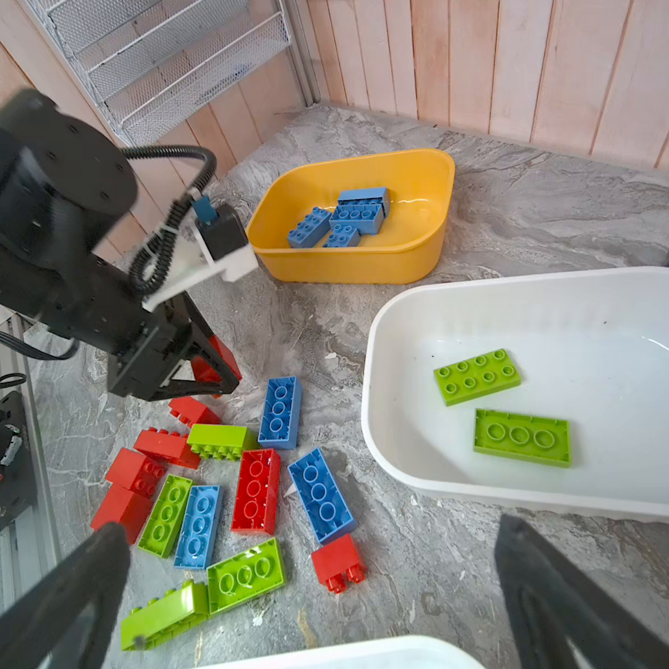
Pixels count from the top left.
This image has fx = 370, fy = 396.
Someone wants to drag the on-edge blue brick at pixel (277, 435) to the yellow tub at pixel (393, 256). Do they drag it right or left in the picture?

Right

Going by the photo, to move the white tub at pixel (645, 356) to where the on-edge blue brick at pixel (277, 435) is, would you go right or left?

Left

quick one: in the image, would the on-edge blue brick at pixel (277, 435) go down or up to get to the yellow tub at pixel (393, 256)?

Up

Does a 22 cm forward stroke of the gripper carry the fingertips past the yellow tub at pixel (393, 256)? Yes or no?

No

